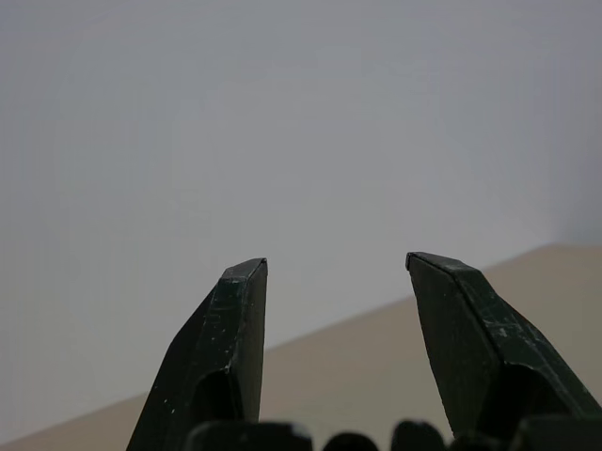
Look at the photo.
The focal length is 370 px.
Depth of pixel (483,369) from the viewer? Give it in centimeters. Number only. Answer: 6.4
Depth of pixel (586,411) from the viewer? Give it in centimeters. Number only. Answer: 5.7
Depth of pixel (234,365) from the viewer? Give it in centimeters. Number only. Answer: 6.1
